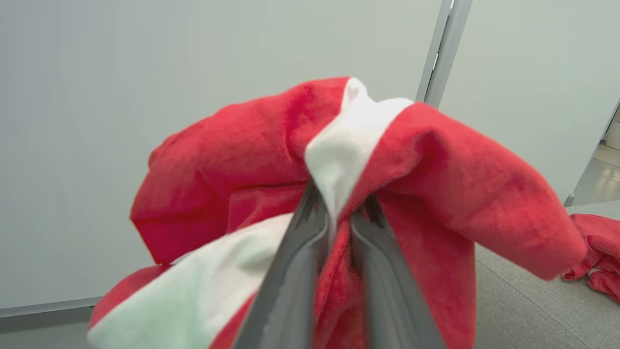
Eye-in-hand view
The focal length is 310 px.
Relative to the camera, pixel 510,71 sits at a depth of 78.7 cm.
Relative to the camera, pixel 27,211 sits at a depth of 49.9 cm.
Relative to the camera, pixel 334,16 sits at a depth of 55.3 cm.
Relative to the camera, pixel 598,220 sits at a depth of 43.8 cm.
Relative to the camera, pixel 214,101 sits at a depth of 53.7 cm.
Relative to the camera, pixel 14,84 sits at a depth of 42.5 cm.
